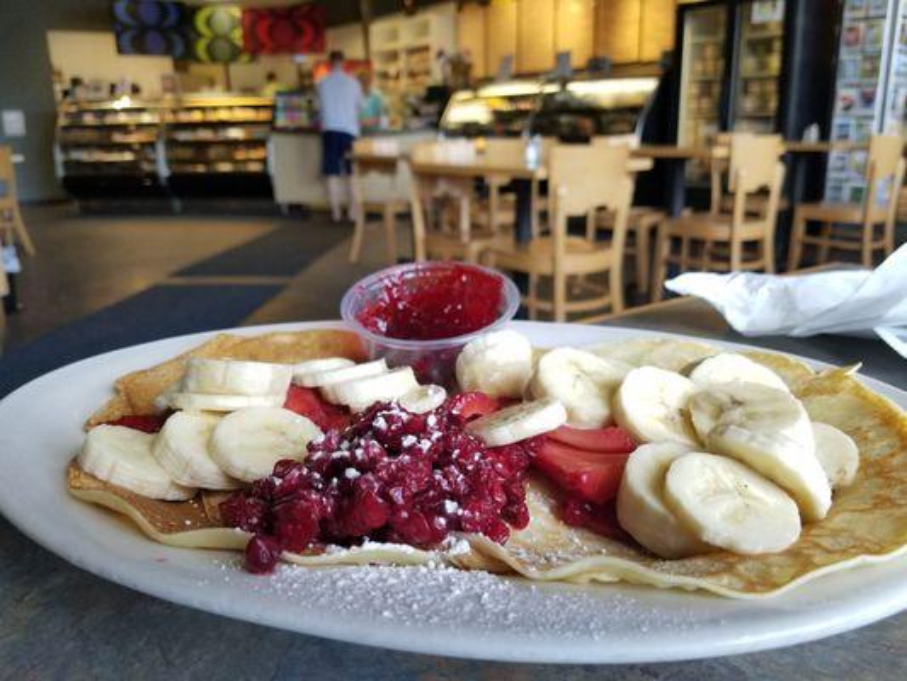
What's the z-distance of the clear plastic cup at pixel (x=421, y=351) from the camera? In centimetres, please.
Around 42.2 cm.

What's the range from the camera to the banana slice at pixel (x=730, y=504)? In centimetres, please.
Around 29.1 cm.

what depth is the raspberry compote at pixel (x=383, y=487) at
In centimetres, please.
Around 29.0 cm.

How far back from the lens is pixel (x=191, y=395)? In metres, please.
Around 0.355 m.

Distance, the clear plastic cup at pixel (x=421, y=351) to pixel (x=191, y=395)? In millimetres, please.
Around 99 mm.

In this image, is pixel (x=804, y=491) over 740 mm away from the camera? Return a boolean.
False

